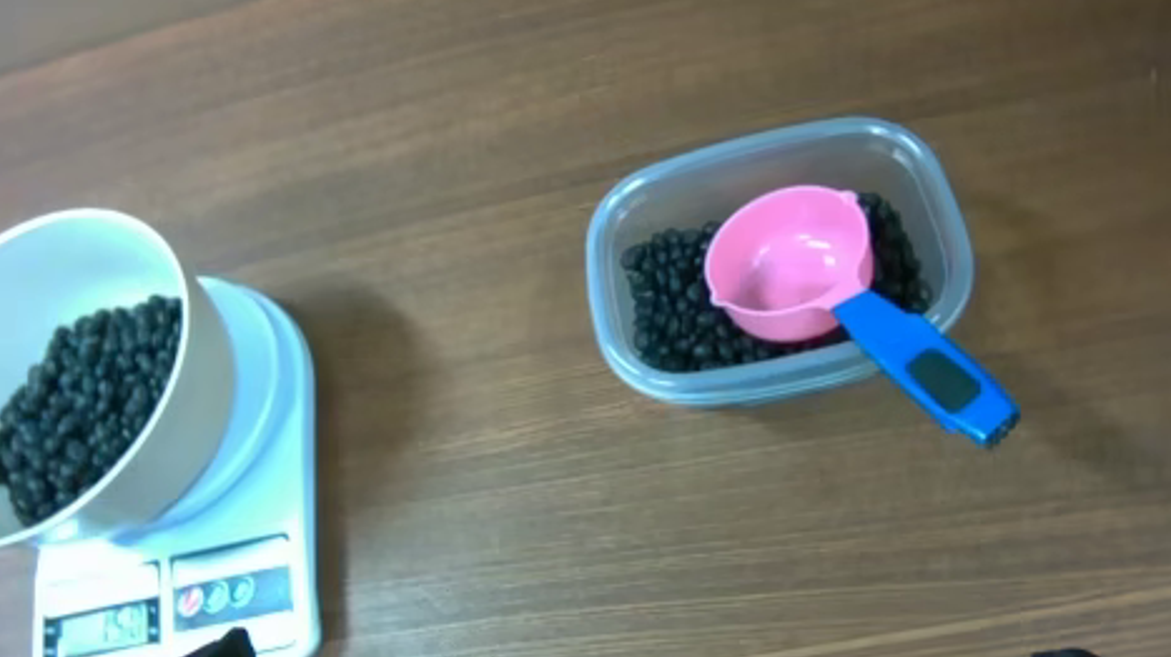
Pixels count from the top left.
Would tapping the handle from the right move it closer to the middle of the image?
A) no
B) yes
B) yes

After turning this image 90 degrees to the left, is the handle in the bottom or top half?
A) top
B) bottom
A) top

